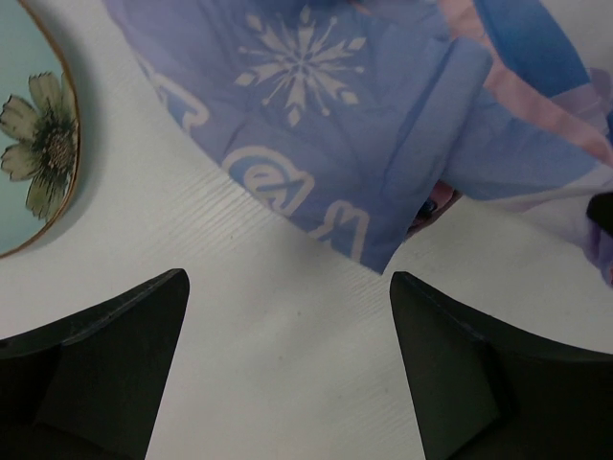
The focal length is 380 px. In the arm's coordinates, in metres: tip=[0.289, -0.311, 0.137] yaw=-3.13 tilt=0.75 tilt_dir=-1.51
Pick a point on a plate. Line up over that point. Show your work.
Plate: at (39, 114)
Spot straight below the gripper: (303, 238)
Error right in the picture ≈ -0.185 m
Error up in the picture ≈ 0.085 m
Picture right, in the arm's axes = (cos(yaw), sin(yaw)) = (cos(-3.13), sin(-3.13)) = (-1.000, -0.012)
Picture up, in the arm's axes = (-sin(yaw), cos(yaw)) = (0.012, -1.000)
Move = error right × picture right + error up × picture up = -0.185 × (-1.000, -0.012) + 0.085 × (0.012, -1.000) = (0.186, -0.083) m
New position = tip + move = (0.289, -0.311) + (0.186, -0.083) = (0.475, -0.394) m
Length of the move = √(0.186² + (-0.083)²) = 0.204 m
Lined up already (within 0.02 m)? 0.204 ≥ 0.02, so no
